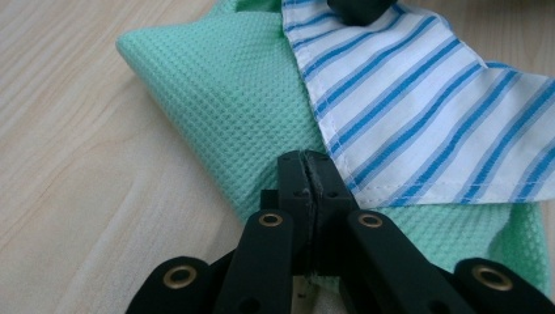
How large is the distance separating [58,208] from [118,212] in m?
0.023

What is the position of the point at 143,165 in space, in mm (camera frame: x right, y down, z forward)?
(-55, 4, 118)

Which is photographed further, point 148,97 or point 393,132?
point 148,97

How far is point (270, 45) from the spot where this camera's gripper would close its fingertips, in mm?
54

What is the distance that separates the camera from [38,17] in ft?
0.478

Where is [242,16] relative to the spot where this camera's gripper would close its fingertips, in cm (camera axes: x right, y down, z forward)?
(-2.4, -6.4, 0.3)

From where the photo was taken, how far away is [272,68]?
0.107 m

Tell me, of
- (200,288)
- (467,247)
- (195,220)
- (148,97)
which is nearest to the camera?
(200,288)

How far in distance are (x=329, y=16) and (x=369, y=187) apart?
0.088 meters

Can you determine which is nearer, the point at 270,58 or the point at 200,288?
the point at 200,288

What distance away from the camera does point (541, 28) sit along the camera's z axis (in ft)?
0.567

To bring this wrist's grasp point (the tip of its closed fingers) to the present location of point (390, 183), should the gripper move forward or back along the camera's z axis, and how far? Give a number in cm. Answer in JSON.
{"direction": "back", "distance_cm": 1.9}

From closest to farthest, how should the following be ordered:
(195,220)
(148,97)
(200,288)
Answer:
(200,288), (195,220), (148,97)

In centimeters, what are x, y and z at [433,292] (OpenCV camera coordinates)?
(2.7, 2.4, 4.9)

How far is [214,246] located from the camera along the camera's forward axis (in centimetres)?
10.7

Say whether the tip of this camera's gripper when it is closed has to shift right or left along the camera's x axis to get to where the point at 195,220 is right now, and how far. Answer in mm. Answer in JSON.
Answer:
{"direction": "left", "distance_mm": 42}

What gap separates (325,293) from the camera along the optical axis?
0.291 feet

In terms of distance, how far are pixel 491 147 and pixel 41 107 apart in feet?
0.640

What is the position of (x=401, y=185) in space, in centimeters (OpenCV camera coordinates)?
(4.1, 1.0, 9.4)

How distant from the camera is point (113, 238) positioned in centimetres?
10.5

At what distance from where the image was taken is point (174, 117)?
9.8cm

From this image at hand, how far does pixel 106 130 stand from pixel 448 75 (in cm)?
15.6

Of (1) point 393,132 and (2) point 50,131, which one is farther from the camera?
(2) point 50,131

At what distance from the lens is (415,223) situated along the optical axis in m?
0.090

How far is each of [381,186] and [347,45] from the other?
6.2cm

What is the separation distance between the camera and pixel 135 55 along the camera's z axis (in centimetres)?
9.8

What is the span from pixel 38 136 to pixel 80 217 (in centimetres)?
4.3
